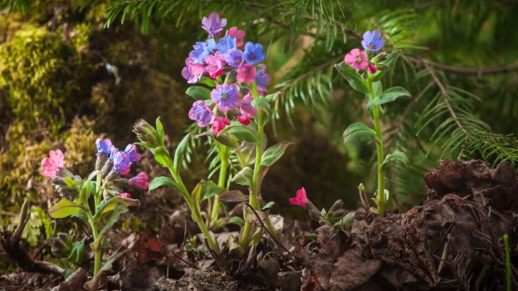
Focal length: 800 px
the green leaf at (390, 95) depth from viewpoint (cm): 47.6
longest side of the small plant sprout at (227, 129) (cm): 14.3
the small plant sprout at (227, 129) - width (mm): 95
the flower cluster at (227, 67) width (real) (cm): 5.1
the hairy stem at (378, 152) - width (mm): 4
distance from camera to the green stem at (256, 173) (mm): 497
